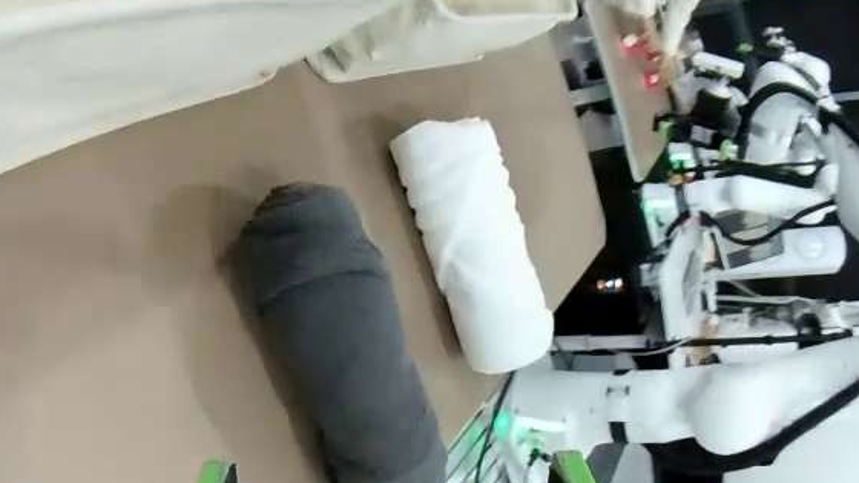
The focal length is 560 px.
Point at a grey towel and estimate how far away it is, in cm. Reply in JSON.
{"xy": [316, 276], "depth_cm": 28.1}
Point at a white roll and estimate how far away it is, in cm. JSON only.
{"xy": [450, 161], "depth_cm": 40.5}
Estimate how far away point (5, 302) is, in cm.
21.5
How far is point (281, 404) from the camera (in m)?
0.337
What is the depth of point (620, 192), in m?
1.638
